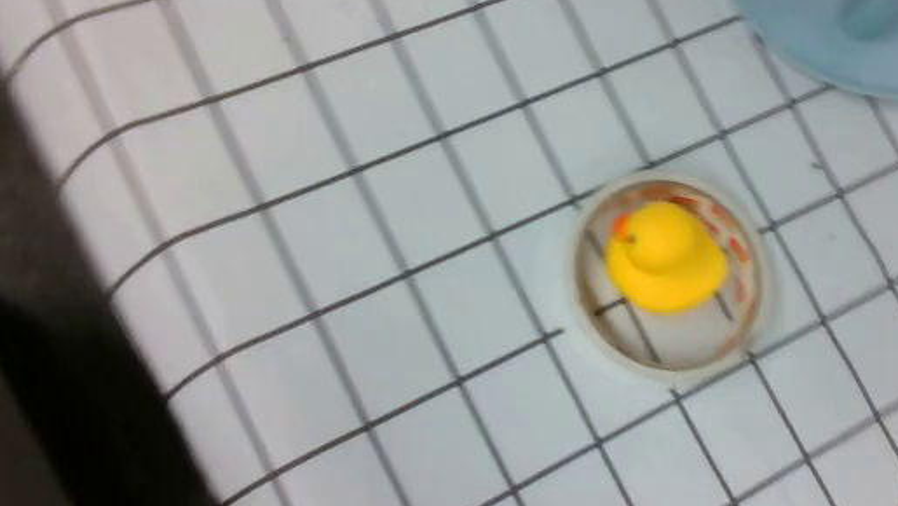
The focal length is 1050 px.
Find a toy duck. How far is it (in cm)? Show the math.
Location: (665, 260)
Edge pixels: (619, 288), (705, 229)
Apparent size = sqrt((705 - 619)^2 + (288 - 229)^2) = 104 px
Real size: about 4.4 cm
Distance from the camera = focal length * real size / apparent size = 1050 * 4.4 / 104 = 44.4 cm
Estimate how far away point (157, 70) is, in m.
0.426
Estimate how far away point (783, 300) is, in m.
0.473
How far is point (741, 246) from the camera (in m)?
0.461
